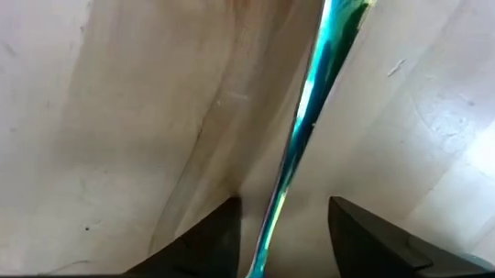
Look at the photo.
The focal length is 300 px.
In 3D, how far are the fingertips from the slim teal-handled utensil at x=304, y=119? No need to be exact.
4 cm
